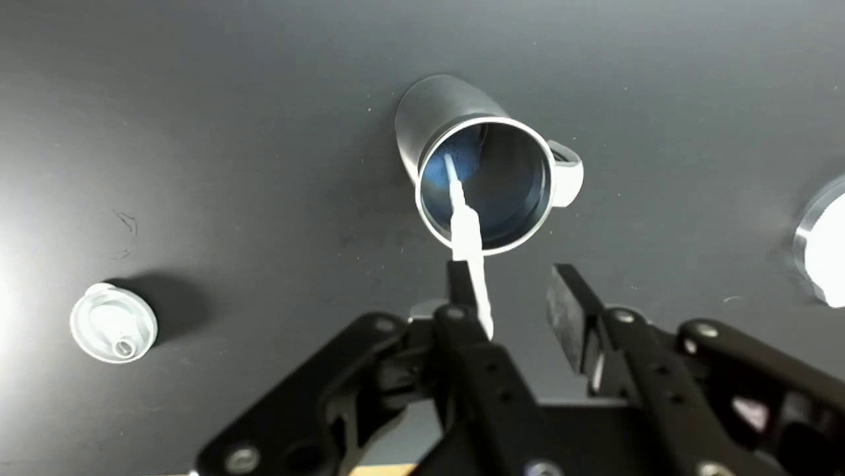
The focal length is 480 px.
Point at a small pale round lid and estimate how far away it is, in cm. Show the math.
Location: (113, 318)
Edges: (79, 299), (147, 350)
Apparent size = √((147 − 79)² + (350 − 299)²) = 85 px
True size ≈ 9.0 cm
Depth = focal length × true size / apparent size = 480 × 9.0 / 85 = 50.8 cm
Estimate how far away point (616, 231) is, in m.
0.572
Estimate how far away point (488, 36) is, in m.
0.475
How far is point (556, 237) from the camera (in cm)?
56.7
